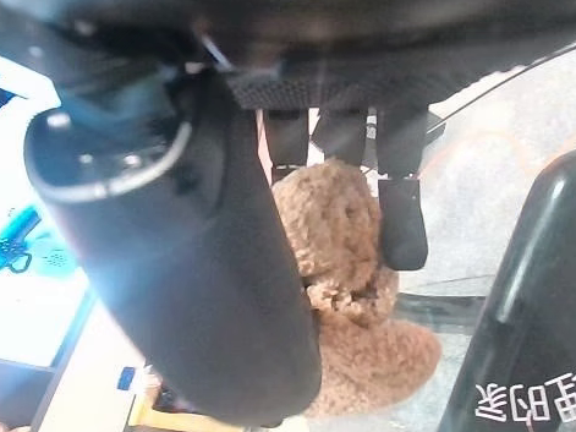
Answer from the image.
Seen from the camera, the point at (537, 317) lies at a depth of 9.7 in.
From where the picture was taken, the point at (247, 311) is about 2.7 in away.
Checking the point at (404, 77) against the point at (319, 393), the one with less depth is the point at (404, 77).
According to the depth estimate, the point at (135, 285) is 2.5 in from the camera.
